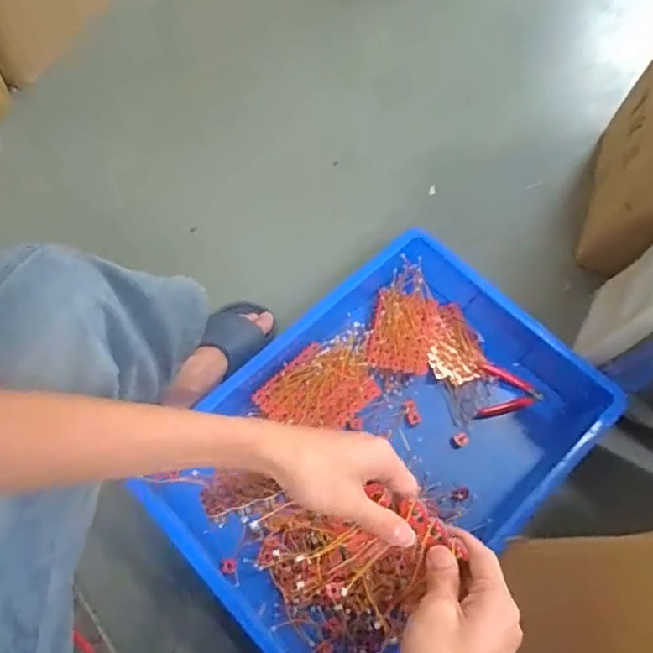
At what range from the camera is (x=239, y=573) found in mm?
741

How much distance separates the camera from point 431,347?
92.5cm

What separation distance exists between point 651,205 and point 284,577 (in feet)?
2.64

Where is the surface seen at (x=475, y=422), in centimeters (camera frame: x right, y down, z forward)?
(23.2, 15.4, 90.1)

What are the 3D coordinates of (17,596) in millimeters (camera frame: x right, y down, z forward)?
(-240, 210, 404)

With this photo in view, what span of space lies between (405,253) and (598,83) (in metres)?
0.77

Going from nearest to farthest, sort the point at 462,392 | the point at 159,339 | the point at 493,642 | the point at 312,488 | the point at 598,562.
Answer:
1. the point at 493,642
2. the point at 312,488
3. the point at 598,562
4. the point at 159,339
5. the point at 462,392

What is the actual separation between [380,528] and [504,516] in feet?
1.51

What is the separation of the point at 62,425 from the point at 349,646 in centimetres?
55.1

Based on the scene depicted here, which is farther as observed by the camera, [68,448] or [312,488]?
[312,488]

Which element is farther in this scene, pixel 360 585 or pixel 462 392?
pixel 462 392

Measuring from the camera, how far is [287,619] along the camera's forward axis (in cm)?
71.7

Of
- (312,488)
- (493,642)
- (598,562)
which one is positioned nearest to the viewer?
(493,642)

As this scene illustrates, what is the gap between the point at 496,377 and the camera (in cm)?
92.8

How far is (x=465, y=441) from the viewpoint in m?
0.88

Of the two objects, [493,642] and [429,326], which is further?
[429,326]

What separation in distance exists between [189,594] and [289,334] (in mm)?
399

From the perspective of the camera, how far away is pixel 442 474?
862 millimetres

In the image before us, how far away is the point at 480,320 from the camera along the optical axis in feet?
3.08

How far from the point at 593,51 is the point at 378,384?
1043mm

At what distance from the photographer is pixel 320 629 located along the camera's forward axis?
0.72 m

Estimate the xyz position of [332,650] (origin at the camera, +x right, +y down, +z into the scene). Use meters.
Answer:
(0.007, 0.424, 0.711)

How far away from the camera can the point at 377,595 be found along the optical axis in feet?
2.37
